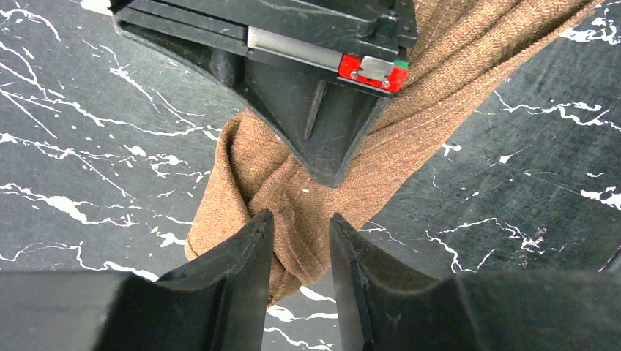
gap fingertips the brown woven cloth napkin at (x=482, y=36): 0.114 m
